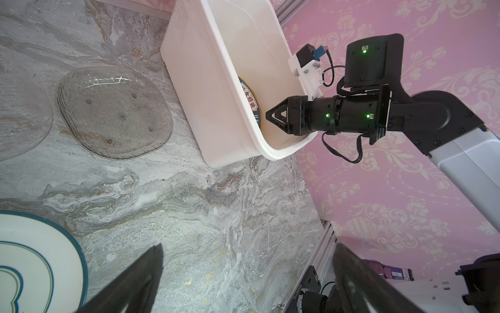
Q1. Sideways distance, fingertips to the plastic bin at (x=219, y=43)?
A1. 3.8 cm to the left

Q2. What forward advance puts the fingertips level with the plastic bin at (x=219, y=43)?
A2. 20.9 cm

